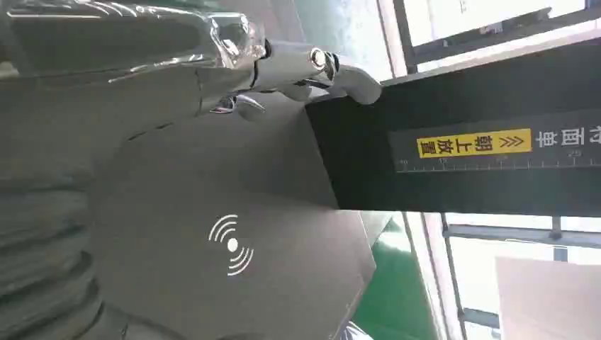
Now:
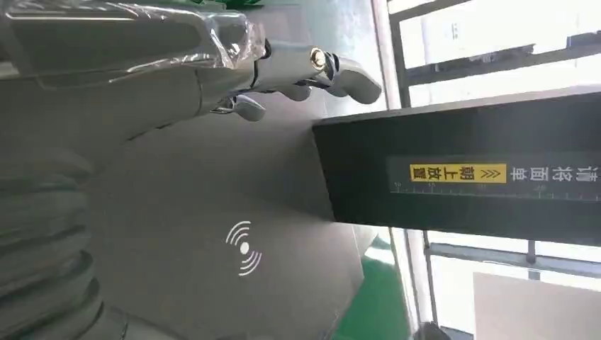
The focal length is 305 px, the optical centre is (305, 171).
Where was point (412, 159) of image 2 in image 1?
[418, 132]
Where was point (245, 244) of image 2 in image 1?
[233, 241]
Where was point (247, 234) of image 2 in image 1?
[234, 229]
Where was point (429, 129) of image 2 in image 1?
[435, 96]
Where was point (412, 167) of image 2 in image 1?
[420, 142]
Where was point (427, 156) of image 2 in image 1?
[436, 128]
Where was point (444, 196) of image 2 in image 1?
[458, 172]
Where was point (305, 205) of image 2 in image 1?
[303, 193]
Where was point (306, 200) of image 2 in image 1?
[304, 187]
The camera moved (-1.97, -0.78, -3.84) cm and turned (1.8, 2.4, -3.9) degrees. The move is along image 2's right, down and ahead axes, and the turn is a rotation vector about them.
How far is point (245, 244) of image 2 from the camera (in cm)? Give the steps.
Same point in image 1: (233, 241)
Lens distortion: small
Corrected for the turn = (233, 241) rotated by (-1.8, -2.4, 3.9) degrees = (214, 246)
Disparity in x = 214 - 245 = -31 px
Pixels from centre = 214 - 305 = -91 px
Depth = (focal length * move right - pixels from centre * move ahead) / disparity = (305 * (-1.97) - (-91) * (-3.84)) / (-31) = (-600.85 - 349.44) / (-31) = -950.29 / (-31) = 30.7 cm
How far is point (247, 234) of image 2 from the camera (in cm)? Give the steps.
Same point in image 1: (234, 229)
Lens distortion: small
Corrected for the turn = (234, 229) rotated by (-1.8, -2.4, 3.9) degrees = (216, 234)
Disparity in x = 216 - 247 = -31 px
Pixels from centre = 216 - 305 = -89 px
Depth = (focal length * move right - pixels from centre * move ahead) / disparity = (305 * (-1.97) - (-89) * (-3.84)) / (-31) = (-600.85 - 341.76) / (-31) = -942.61 / (-31) = 30.4 cm
